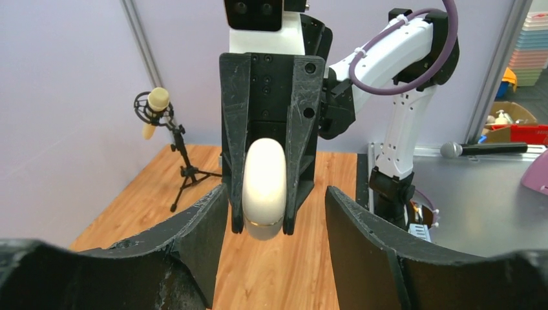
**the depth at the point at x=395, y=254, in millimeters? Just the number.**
63

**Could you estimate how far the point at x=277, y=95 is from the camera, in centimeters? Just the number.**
21

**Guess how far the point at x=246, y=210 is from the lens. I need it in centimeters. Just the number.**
14

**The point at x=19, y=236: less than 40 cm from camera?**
Nope

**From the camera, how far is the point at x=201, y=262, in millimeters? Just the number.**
93

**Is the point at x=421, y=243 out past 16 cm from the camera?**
Nope

